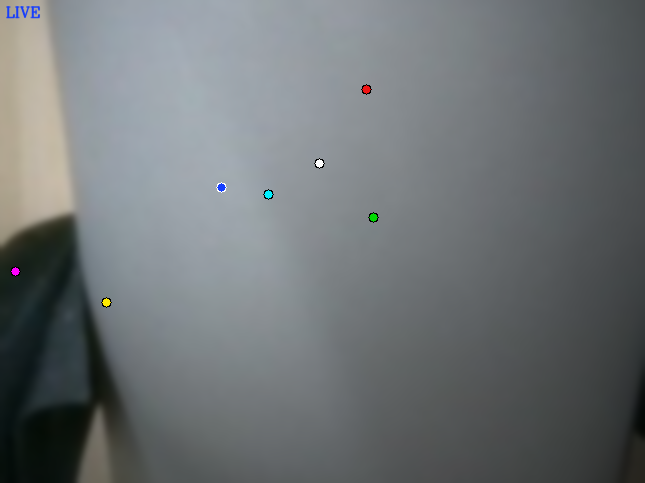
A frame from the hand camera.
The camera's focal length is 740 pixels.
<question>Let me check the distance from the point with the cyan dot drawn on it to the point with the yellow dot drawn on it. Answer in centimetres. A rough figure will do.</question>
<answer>Around 2 cm.</answer>
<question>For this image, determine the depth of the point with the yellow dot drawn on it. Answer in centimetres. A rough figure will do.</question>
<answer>It's roughly 6 cm from the lens.</answer>
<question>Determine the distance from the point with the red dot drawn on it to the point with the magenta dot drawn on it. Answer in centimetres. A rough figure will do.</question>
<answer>They're about 4 cm apart.</answer>
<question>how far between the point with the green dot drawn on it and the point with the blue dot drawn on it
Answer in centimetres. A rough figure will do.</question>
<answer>approx 1 cm</answer>
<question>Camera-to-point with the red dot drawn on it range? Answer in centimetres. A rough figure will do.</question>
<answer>Looks like 4 cm.</answer>
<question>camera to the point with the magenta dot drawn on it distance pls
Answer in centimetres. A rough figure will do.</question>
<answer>Somewhere near 7 cm.</answer>
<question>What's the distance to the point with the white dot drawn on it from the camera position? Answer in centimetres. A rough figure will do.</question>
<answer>It's about 5 cm away.</answer>
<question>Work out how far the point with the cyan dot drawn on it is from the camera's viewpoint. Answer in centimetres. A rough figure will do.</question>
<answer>The camera is 5 cm from the point with the cyan dot drawn on it.</answer>
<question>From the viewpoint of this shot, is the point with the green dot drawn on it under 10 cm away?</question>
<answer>yes</answer>
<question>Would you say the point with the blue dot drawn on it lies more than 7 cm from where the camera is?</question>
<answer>no</answer>
